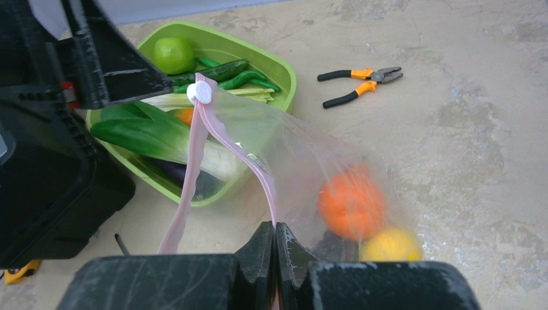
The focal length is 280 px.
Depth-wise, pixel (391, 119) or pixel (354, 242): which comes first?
pixel (354, 242)
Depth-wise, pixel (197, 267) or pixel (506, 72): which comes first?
pixel (197, 267)
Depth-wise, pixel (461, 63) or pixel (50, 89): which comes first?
pixel (50, 89)
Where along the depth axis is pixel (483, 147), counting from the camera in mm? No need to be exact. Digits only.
404
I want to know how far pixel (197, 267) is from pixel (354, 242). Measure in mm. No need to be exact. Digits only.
315
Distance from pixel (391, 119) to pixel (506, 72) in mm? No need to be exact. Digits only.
192
